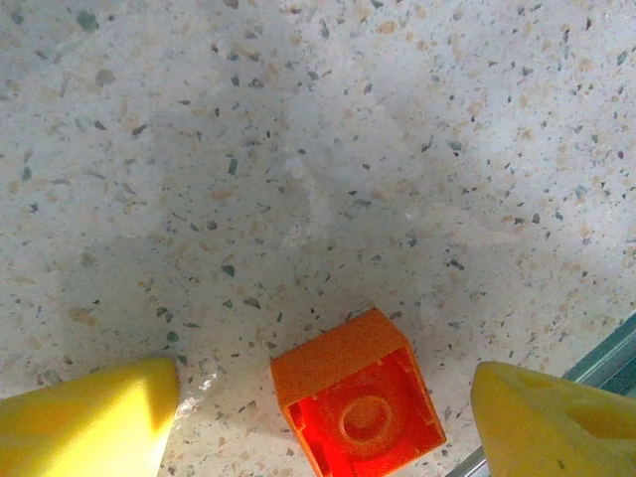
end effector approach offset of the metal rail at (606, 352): 3.1 centimetres.
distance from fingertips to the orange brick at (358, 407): 1.0 centimetres.
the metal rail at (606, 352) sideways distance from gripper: 9.5 centimetres right.
